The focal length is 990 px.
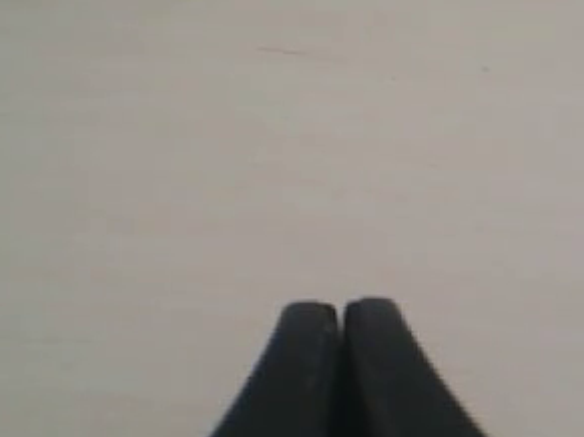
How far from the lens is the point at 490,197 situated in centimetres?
45.7

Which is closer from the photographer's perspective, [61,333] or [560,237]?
[61,333]

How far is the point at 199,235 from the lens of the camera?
0.43 meters

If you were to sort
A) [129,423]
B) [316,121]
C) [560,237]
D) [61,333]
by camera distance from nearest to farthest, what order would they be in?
[129,423] → [61,333] → [560,237] → [316,121]

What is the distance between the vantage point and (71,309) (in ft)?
1.28

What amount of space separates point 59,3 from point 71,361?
0.986 ft

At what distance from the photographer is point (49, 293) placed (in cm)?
39.8

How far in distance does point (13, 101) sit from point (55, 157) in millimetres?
58

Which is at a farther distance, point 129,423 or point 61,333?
point 61,333

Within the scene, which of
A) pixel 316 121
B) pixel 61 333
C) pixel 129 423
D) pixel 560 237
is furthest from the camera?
pixel 316 121

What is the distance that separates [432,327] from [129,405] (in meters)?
0.12

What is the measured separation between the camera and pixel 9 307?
0.39 m

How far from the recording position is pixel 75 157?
472 millimetres

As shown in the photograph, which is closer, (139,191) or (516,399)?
(516,399)

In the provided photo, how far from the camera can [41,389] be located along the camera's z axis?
0.36 metres

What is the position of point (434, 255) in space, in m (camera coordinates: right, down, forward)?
(0.061, 0.016, 0.424)

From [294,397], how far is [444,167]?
0.39 m

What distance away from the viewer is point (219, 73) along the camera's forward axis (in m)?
0.54

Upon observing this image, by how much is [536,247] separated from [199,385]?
16.0 cm

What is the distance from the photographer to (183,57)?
553 mm

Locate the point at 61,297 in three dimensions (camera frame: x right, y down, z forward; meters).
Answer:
(-0.090, 0.030, 0.397)

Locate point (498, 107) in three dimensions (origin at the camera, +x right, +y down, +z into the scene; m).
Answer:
(0.111, -0.059, 0.522)

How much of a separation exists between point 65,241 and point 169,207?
0.05m
